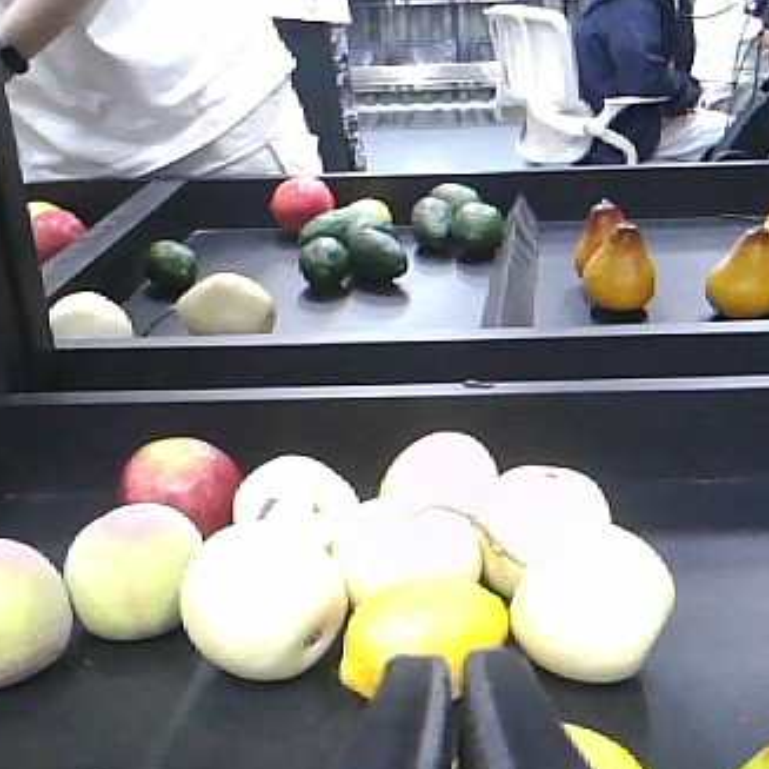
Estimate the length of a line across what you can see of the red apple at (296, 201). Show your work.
Real span ≈ 7.9 cm
Edge pixels: (273, 217), (324, 183)
Span in the image = √((324 − 273)² + (217 − 183)²) = 61 px
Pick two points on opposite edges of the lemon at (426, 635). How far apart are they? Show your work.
Real span ≈ 8.2 cm
Edge pixels: (343, 638), (505, 634)
Span in the image = √((505 − 343)² + (638 − 634)²) = 162 px
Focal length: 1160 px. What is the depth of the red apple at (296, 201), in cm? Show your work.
Depth = focal length × real span ÷ span in the image = 1160 × 7.9 ÷ 61 = 150.2 cm
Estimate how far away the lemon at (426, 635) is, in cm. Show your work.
Depth = focal length × real span ÷ span in the image = 1160 × 8.2 ÷ 162 = 58.7 cm
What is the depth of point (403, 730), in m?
0.098
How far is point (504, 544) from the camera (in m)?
0.650
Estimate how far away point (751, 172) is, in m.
1.559
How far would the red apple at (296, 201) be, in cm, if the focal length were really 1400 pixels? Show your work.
Depth = focal length × real span ÷ span in the image = 1400 × 7.9 ÷ 61 = 181.3 cm
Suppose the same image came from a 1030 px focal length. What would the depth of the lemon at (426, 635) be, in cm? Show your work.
Depth = focal length × real span ÷ span in the image = 1030 × 8.2 ÷ 162 = 52.1 cm
